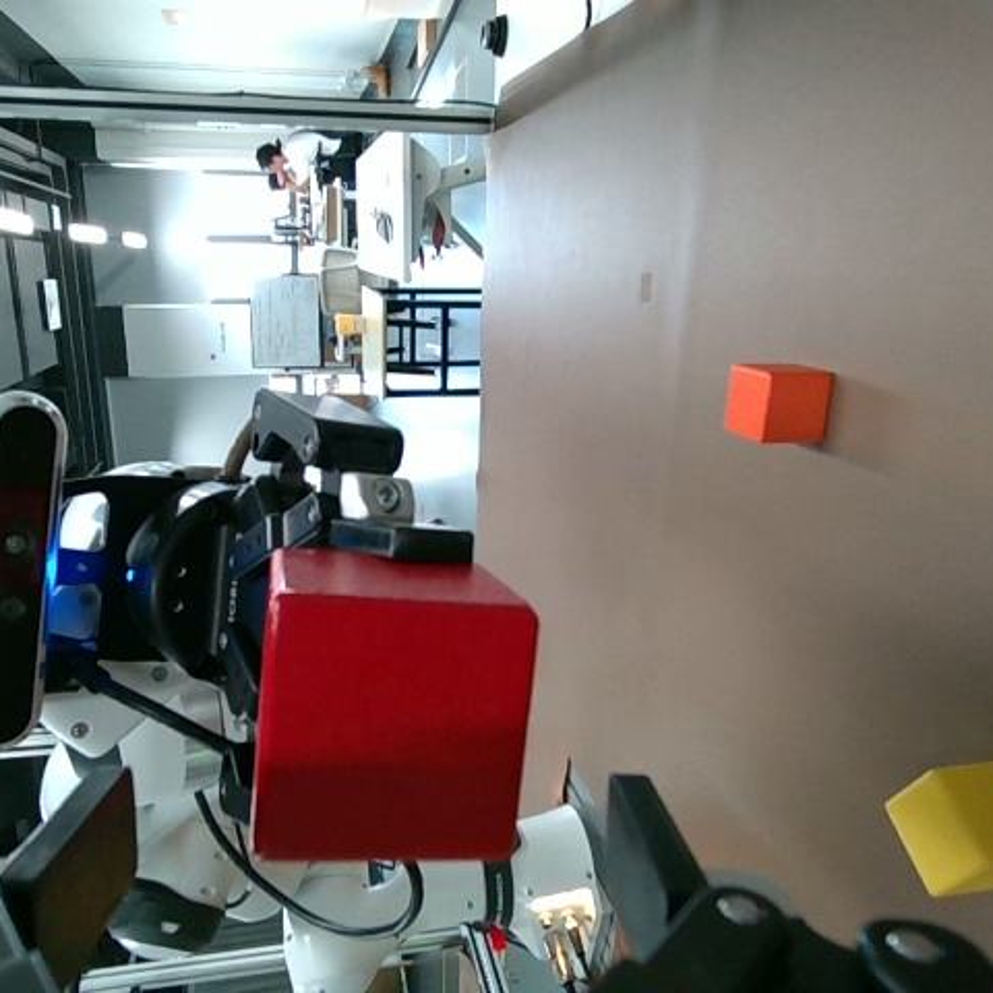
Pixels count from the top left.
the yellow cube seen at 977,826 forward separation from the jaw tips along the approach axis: 21.4 cm
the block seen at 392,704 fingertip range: 4.7 cm
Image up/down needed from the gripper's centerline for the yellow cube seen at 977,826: Down
